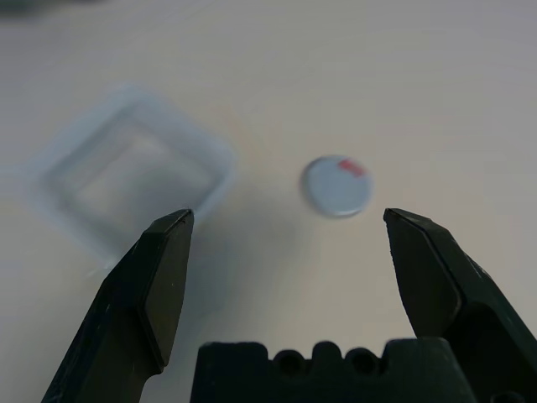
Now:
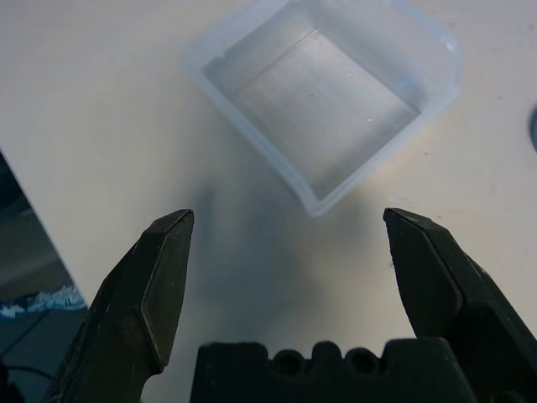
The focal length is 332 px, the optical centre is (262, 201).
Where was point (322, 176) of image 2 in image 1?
hidden
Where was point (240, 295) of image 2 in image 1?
hidden
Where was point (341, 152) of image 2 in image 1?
hidden
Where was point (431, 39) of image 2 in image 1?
[223, 134]
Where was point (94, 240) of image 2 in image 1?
out of view
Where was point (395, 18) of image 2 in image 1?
[196, 122]
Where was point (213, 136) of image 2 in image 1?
[53, 237]
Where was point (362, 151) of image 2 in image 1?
hidden
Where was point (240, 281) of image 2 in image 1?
hidden
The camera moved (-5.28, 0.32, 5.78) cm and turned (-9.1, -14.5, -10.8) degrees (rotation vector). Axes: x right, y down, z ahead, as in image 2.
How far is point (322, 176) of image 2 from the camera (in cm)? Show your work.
Same point in image 1: hidden, so can't triangulate
Estimated depth ~ 18.2 cm
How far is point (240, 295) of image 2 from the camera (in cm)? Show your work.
Same point in image 1: hidden, so can't triangulate
Estimated depth ~ 16.8 cm
